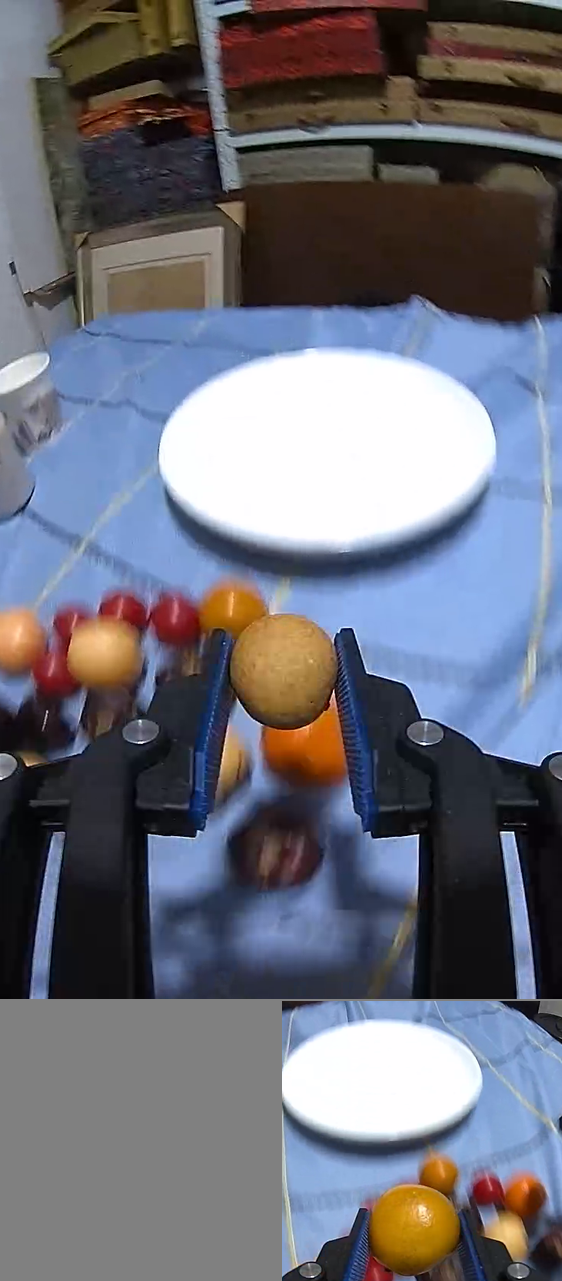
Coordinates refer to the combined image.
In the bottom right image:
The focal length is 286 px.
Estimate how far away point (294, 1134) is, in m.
0.304
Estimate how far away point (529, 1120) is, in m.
0.343
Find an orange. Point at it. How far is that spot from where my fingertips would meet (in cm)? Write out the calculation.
Where the fingertips would meet: pixel (412, 1221), depth ≈ 13.1 cm
Orange: pixel (414, 1230), depth ≈ 10.1 cm
Forward = object depth - fingertip depth = 10.1 - 13.1 = -3.0 cm
Right of the fingertips ≈ 0.1 cm
Down from the fingertips ≈ -0.5 cm
Total distance = √(forward² + right² + down²) = √((-3.0)² + 0.1² + (-0.5)²) = 3.0 cm
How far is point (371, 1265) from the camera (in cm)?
20.0
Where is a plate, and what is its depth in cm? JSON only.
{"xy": [381, 1083], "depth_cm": 36.6}
